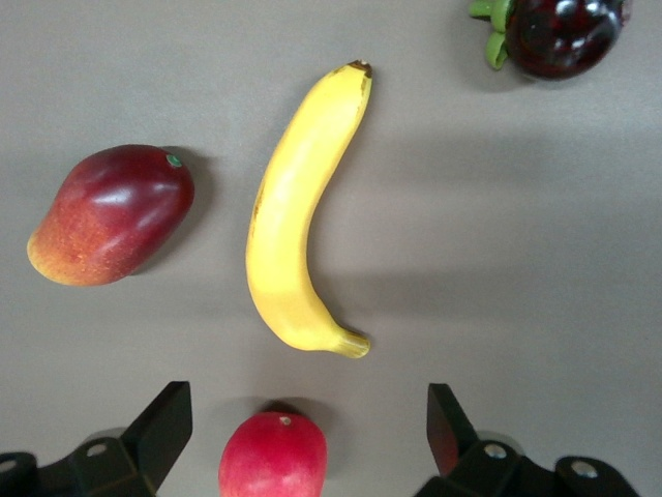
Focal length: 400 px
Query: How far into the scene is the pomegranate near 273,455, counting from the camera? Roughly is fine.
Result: Close to 26 cm.
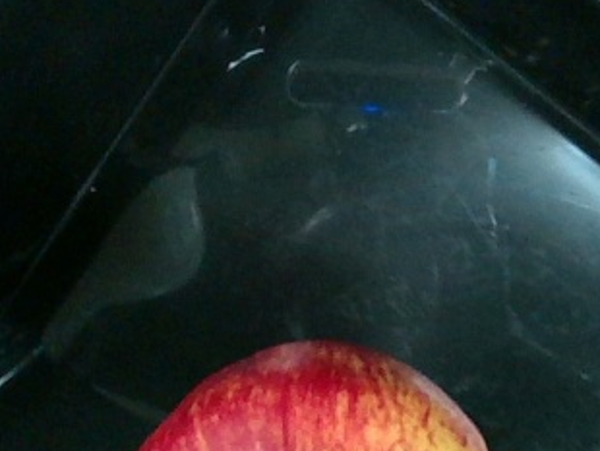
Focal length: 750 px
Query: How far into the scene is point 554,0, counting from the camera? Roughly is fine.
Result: Close to 14 cm.
